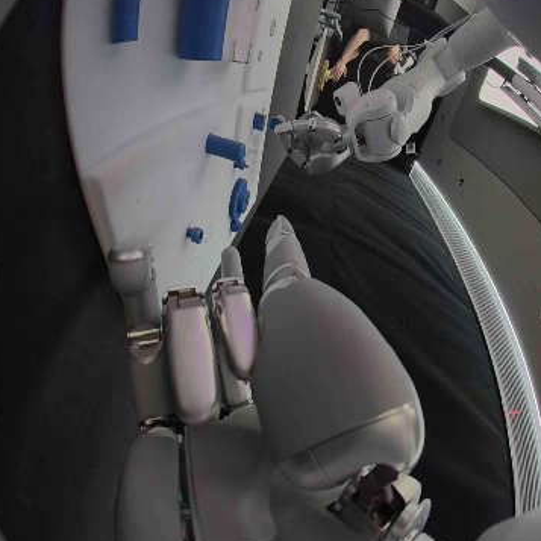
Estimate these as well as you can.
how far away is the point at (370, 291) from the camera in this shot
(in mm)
Approximately 934 mm.
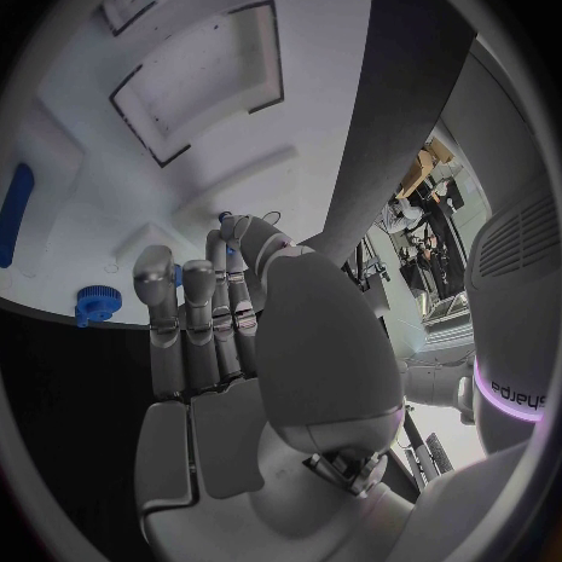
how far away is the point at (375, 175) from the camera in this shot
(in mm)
Approximately 188 mm.
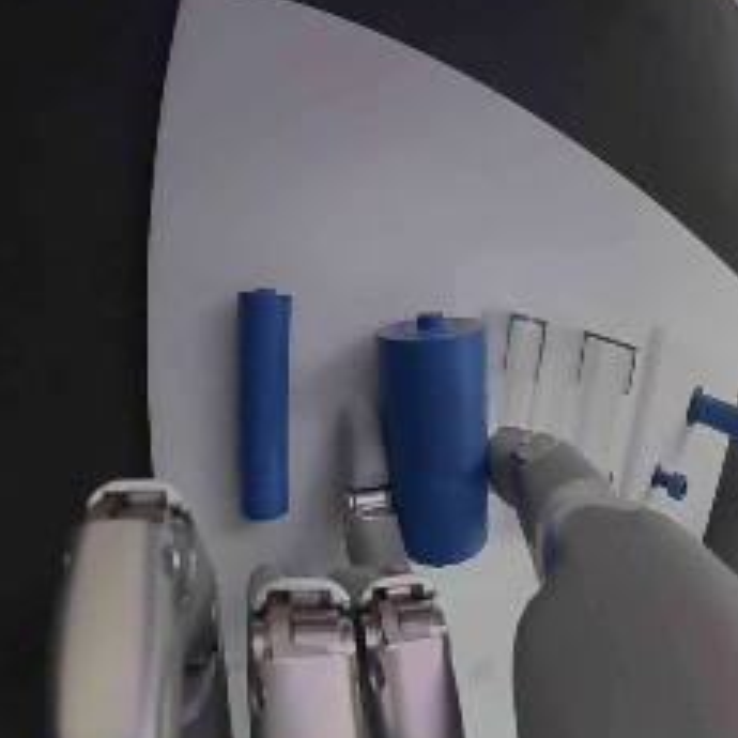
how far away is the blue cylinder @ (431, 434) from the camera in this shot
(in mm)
Approximately 120 mm.
